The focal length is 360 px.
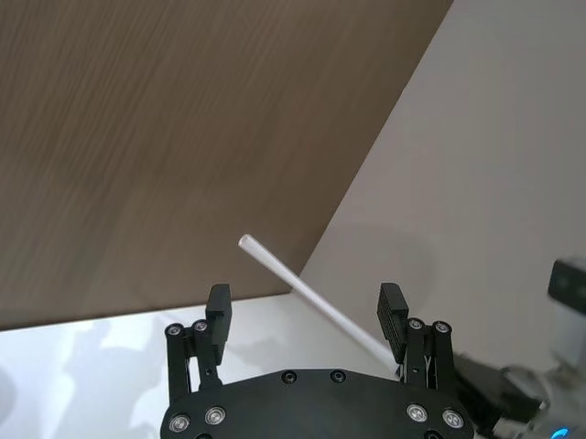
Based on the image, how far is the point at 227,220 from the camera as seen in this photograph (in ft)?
1.75

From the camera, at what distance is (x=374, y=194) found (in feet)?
2.41

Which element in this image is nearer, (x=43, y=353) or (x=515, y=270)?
(x=43, y=353)

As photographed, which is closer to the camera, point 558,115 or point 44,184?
point 44,184

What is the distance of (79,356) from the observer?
0.35 m

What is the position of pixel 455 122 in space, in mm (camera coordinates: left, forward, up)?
(-282, 618, 172)

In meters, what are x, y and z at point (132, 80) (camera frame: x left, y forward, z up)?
(0.145, 0.325, 0.129)

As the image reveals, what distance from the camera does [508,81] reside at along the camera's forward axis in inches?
21.97

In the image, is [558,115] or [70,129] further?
[558,115]

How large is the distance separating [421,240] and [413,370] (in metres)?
0.58

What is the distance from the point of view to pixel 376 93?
2.163 ft

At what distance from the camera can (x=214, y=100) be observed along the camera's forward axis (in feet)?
1.33

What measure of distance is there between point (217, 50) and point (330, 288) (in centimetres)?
56.1

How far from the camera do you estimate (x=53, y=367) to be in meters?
0.33

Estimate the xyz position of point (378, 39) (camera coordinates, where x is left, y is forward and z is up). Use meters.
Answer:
(-0.139, 0.575, 0.292)

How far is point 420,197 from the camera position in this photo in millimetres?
675

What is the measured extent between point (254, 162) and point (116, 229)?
0.672 feet

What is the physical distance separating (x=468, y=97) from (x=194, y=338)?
0.62 metres

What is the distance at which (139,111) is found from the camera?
345 mm

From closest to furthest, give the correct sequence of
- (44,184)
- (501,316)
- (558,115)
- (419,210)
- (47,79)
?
(47,79) < (44,184) < (558,115) < (501,316) < (419,210)

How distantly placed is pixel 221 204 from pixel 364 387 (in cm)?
41.3

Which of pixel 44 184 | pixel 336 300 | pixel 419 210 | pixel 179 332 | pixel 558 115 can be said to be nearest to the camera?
pixel 179 332

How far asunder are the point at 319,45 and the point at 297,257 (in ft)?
1.41
